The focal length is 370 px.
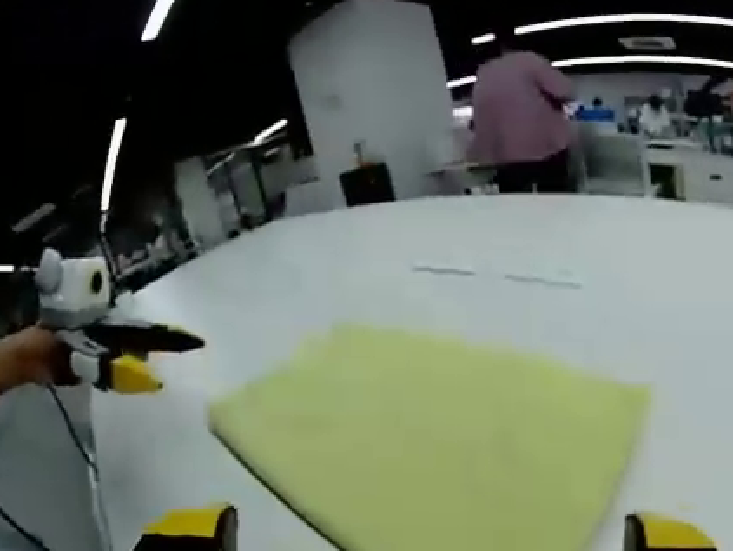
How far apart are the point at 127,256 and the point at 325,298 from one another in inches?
214.84

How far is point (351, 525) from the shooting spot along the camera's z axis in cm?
19.6

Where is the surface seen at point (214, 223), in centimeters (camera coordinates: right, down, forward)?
(-242.2, -90.3, 551.8)

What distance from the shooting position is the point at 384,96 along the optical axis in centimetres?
297.8

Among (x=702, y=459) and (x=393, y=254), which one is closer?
(x=702, y=459)

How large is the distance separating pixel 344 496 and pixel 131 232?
5.839 meters

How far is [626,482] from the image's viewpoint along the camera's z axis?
0.507ft

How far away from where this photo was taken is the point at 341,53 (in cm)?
288.9

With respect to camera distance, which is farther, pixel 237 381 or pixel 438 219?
pixel 438 219

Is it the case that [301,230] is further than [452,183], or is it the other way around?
[452,183]

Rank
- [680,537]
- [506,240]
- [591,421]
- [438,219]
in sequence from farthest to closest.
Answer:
[438,219] → [506,240] → [591,421] → [680,537]

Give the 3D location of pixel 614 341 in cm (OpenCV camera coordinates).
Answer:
(23.1, 5.4, 28.6)

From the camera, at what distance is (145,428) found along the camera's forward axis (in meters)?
0.384

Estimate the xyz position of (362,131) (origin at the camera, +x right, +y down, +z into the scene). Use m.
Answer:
(-0.070, -1.237, 2.989)

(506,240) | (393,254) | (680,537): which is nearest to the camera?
(680,537)

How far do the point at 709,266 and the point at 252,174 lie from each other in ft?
19.832

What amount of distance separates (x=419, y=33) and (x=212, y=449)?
3866 mm

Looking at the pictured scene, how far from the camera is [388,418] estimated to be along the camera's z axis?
286 mm

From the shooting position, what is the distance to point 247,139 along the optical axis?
5422 millimetres

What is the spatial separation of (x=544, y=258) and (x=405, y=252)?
28.5 centimetres

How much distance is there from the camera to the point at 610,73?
182.42 inches

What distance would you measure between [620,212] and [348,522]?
81.1 centimetres

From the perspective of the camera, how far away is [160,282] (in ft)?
5.058
